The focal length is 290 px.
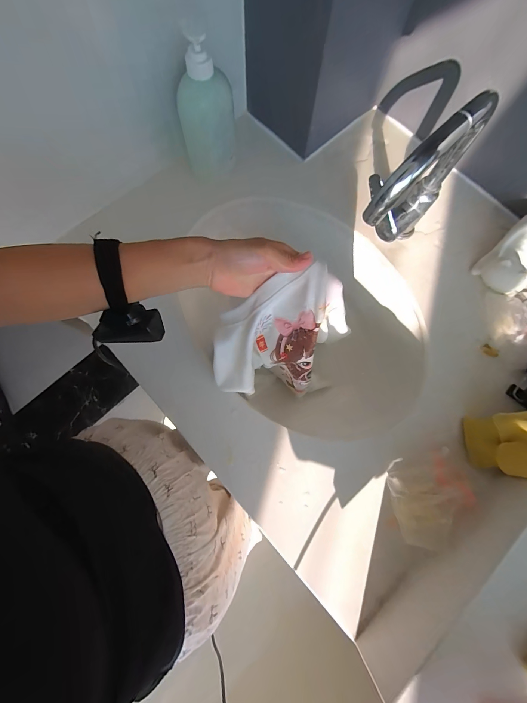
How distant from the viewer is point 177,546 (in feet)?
1.067

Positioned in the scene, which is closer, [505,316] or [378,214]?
[378,214]

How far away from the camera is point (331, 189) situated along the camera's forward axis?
0.546 m

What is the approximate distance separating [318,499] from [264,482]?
0.267ft

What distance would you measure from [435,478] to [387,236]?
1.239 feet

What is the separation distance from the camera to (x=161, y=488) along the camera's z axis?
0.343m

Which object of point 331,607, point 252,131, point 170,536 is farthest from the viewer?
point 252,131

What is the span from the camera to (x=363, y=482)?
43.3cm

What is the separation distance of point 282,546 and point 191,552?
0.136 meters

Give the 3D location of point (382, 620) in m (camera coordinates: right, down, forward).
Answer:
(0.154, 0.347, 0.379)

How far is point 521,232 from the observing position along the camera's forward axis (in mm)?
495

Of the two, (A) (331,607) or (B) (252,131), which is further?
(B) (252,131)

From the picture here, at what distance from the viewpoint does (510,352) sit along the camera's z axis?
1.568 ft

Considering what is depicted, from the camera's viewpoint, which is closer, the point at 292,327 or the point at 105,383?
the point at 292,327

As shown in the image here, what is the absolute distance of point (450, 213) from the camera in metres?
0.545

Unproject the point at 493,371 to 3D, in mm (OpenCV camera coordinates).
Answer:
(379, 32, 482)

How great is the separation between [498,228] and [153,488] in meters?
0.709

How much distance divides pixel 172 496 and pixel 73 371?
116.5 centimetres

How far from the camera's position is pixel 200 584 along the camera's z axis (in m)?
0.336

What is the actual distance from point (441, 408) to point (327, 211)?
0.397m

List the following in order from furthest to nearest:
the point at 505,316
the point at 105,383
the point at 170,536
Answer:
the point at 105,383 → the point at 505,316 → the point at 170,536

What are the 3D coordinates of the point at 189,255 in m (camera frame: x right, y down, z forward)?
(-0.076, -0.098, 0.302)

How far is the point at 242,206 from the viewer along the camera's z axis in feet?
1.807
